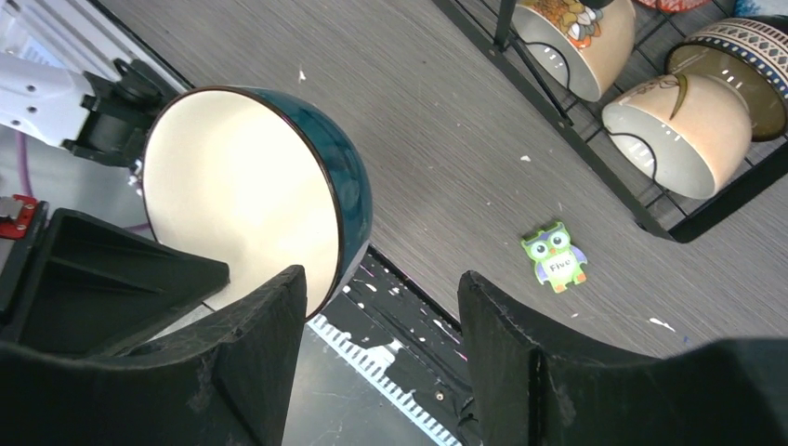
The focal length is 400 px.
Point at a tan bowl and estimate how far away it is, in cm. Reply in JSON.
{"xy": [679, 116], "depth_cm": 30.0}
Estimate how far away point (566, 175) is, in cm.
43.6
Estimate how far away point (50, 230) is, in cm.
15.8
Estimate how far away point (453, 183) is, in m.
0.46
